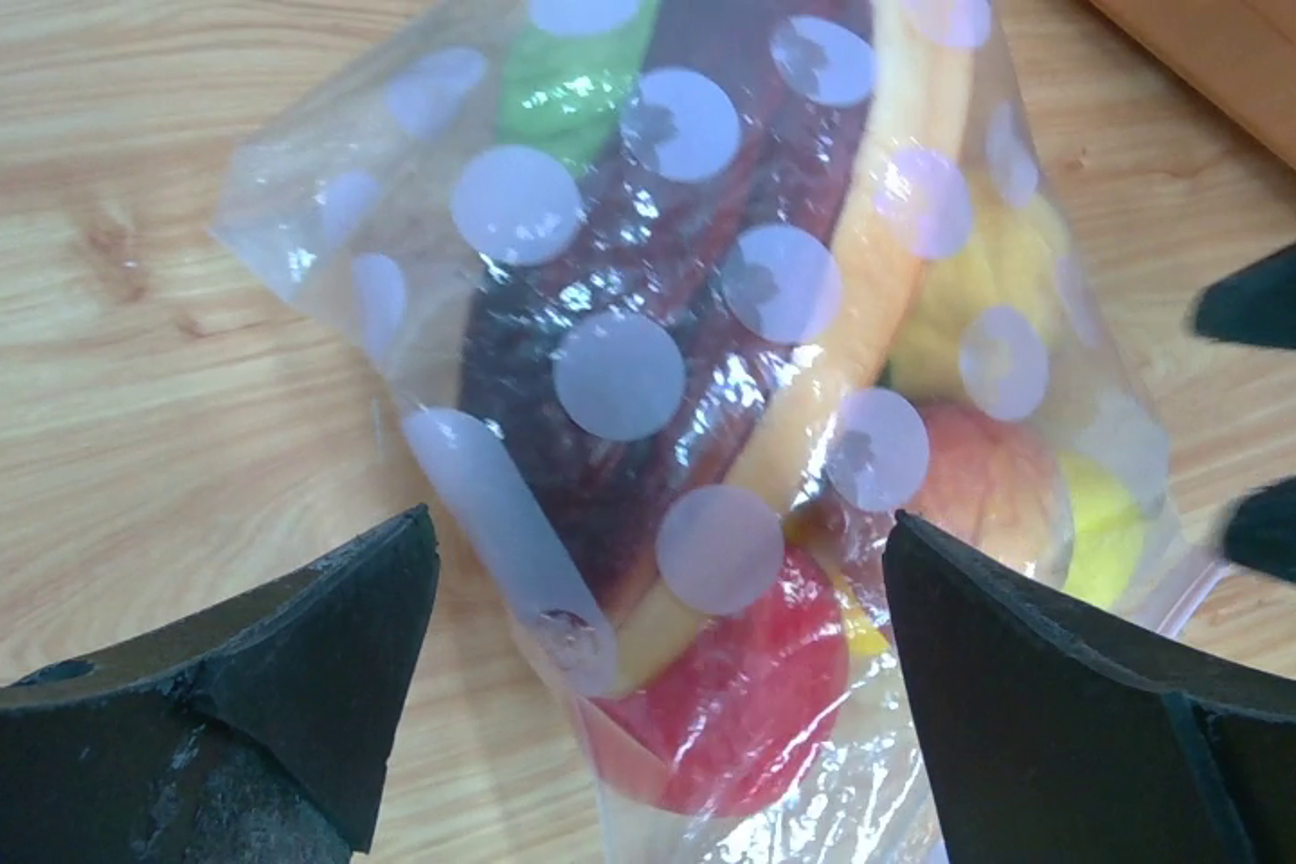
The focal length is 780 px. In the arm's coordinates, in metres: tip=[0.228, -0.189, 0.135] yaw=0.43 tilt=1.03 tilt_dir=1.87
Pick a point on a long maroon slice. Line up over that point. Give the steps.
Long maroon slice: at (656, 242)
Going straight down, the gripper lands at: (657, 530)
Error right in the image ~ -0.001 m
Error up in the image ~ 0.058 m
Image right, in the arm's axes = (cos(yaw), sin(yaw)) = (cos(0.43), sin(0.43)) = (0.909, 0.417)
Image up, in the arm's axes = (-sin(yaw), cos(yaw)) = (-0.417, 0.909)
Move = error right * image right + error up * image up = -0.001 * (0.909, 0.417) + 0.058 * (-0.417, 0.909) = (-0.025, 0.052) m
Target = tip + move = (0.228, -0.189) + (-0.025, 0.052) = (0.203, -0.137) m
Distance to move = sqrt((-0.025)**2 + 0.052**2) = 0.058 m
Lined up to begin with (within 0.02 m)? 0.058 >= 0.02, so no
